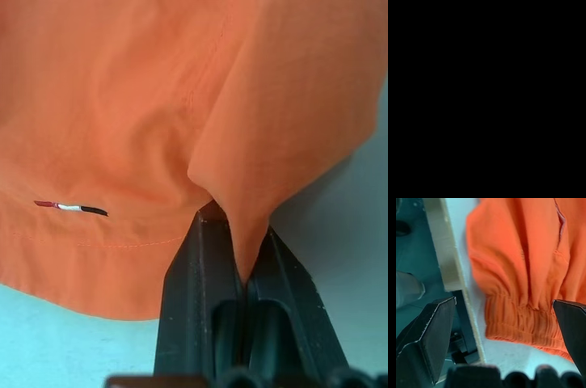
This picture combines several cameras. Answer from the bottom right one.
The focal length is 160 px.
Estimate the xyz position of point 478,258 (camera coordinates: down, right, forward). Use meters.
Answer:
(-0.024, -0.008, 0.107)

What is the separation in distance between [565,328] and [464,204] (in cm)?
11.7

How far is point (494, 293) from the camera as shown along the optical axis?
0.359 ft

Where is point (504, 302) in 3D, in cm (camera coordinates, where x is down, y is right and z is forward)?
(0.6, 0.9, 10.7)

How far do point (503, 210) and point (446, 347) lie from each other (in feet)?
0.31

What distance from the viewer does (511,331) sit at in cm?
10.7

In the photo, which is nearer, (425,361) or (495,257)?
(425,361)

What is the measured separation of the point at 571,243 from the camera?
0.13 metres

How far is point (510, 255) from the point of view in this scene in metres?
0.11

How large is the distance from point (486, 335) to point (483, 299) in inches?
1.03

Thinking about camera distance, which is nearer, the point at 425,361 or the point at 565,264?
the point at 425,361

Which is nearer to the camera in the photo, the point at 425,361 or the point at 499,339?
the point at 425,361

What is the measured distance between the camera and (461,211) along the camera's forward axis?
0.12 metres

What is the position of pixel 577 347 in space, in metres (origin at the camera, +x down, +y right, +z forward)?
(0.028, 0.044, 0.078)

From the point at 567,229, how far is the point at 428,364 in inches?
5.41

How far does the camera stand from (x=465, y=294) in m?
0.12

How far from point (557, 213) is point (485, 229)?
66mm

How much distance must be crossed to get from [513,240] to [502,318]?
5.5cm

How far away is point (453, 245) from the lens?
123 millimetres

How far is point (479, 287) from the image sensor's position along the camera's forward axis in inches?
4.58

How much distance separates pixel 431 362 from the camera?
6.5cm
